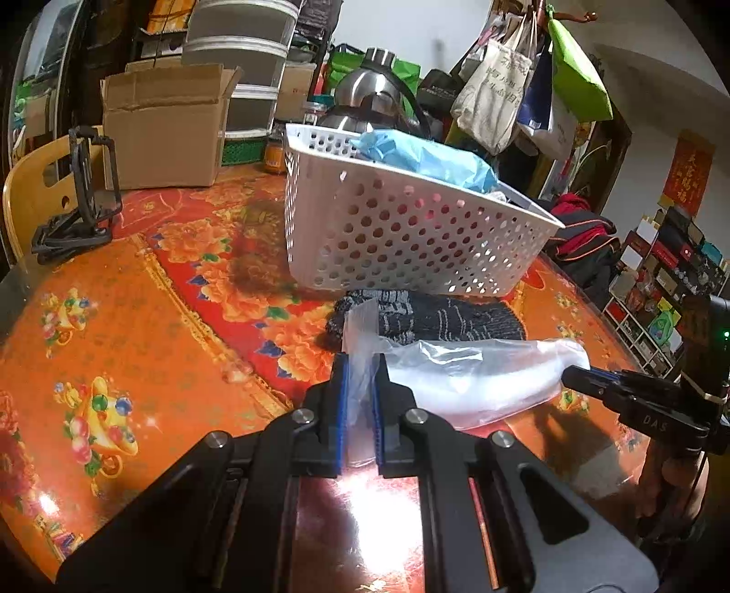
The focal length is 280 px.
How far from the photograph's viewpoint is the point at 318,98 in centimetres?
87.0

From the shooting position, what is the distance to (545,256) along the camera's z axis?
55.9cm

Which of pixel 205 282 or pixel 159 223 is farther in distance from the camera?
pixel 159 223

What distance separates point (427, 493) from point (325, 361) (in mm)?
151

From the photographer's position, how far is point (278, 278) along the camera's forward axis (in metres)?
0.255

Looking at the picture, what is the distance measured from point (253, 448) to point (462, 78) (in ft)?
4.098

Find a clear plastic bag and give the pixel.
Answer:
(475,379)

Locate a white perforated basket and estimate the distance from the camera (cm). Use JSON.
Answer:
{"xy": [402, 237], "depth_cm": 21.1}

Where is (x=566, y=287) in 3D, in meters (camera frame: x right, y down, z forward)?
(0.415, -0.005, 0.447)

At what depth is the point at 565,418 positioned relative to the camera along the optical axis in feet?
0.629

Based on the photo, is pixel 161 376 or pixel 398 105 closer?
pixel 161 376

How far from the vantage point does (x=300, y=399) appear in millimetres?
167

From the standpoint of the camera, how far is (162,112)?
10.64 inches

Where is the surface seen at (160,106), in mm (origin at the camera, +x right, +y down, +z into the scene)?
(-281, -262, 262)

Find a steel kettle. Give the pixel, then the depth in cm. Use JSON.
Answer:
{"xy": [370, 96], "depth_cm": 37.3}

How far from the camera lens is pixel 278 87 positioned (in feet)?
1.569

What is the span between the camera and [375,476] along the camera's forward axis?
0.136 meters

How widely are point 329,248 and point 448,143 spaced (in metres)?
1.146

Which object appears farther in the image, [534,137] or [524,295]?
[534,137]

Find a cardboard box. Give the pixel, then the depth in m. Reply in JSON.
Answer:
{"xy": [164, 128], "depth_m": 0.289}

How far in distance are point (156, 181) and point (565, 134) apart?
114.4cm
